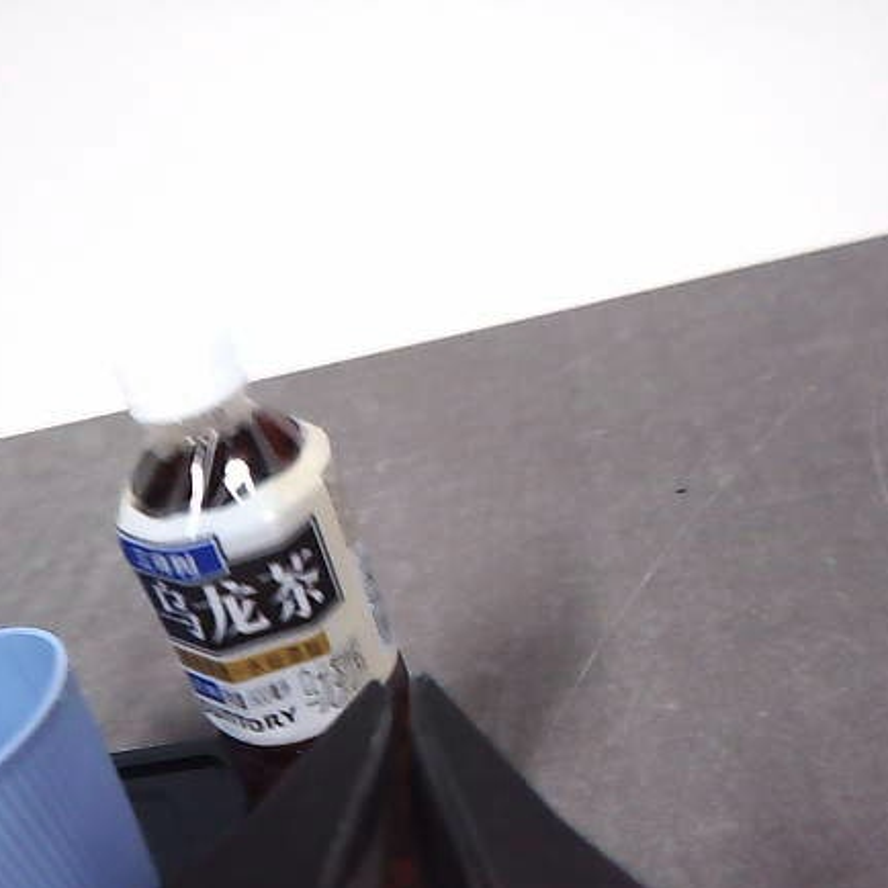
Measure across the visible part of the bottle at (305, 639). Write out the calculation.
Actual span: about 5.8 cm
Edge pixels: (189, 679), (381, 614)
Apparent span = sqrt((381 - 189)^2 + (679 - 614)^2) = 203 px
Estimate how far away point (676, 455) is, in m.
0.507
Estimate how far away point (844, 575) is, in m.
0.394
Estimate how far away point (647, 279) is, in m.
0.710
